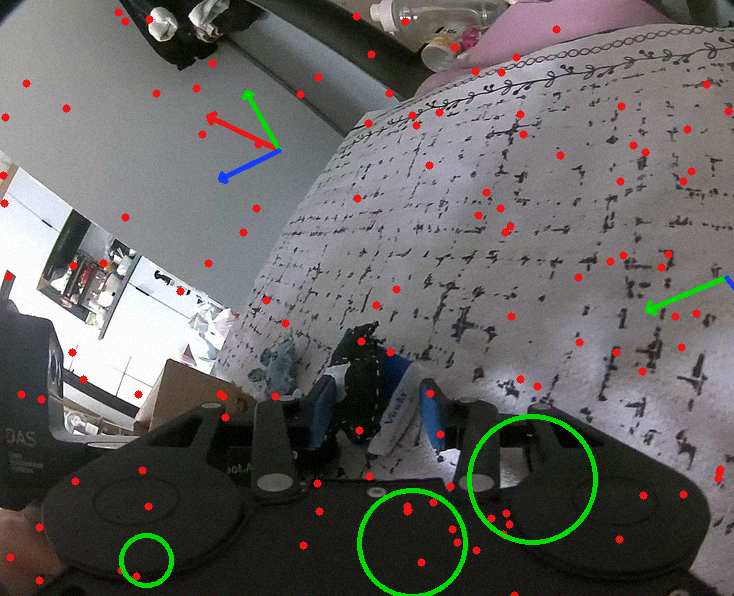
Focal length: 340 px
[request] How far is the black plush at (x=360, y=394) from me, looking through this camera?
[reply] 13.6 cm
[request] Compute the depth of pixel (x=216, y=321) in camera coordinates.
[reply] 132.4 cm
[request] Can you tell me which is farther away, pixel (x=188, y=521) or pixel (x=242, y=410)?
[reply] pixel (x=242, y=410)
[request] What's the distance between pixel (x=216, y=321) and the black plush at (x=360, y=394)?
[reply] 136.2 cm
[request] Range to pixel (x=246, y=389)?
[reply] 33.7 cm
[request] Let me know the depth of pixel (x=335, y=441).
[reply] 20.1 cm
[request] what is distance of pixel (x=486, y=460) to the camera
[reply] 6.4 cm
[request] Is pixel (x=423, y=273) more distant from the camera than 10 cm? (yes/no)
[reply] yes
